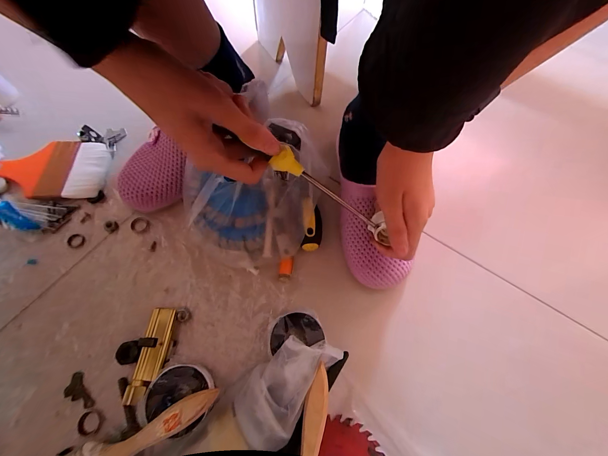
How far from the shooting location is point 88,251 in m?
0.32

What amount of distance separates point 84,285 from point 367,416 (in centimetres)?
34.6

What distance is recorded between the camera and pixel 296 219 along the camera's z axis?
333mm

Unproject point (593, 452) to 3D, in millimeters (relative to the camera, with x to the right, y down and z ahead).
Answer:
(294, 227, 263)

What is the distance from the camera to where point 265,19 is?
452 mm

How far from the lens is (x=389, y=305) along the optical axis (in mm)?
317

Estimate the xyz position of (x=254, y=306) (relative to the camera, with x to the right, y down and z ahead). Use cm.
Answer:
(-5.8, 9.1, 30.3)

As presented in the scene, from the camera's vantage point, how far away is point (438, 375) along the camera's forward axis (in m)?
0.29

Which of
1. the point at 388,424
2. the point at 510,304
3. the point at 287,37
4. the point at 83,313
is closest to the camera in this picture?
the point at 388,424

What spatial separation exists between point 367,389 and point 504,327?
0.19 m

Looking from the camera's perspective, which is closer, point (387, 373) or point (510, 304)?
point (387, 373)

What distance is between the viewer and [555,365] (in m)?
0.30

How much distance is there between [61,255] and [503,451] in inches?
21.08

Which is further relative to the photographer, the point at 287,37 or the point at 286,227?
the point at 287,37

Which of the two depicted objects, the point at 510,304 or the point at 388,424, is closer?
the point at 388,424

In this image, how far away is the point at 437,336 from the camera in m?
0.31

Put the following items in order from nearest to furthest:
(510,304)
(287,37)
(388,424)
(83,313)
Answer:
(388,424) → (83,313) → (510,304) → (287,37)

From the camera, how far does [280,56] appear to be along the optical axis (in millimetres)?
486

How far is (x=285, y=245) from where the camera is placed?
12.54 inches

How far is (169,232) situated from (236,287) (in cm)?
11.4

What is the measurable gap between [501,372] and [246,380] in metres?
0.29

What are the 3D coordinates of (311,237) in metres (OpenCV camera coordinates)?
(0.010, 0.011, 0.314)

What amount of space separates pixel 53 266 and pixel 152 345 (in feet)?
0.55
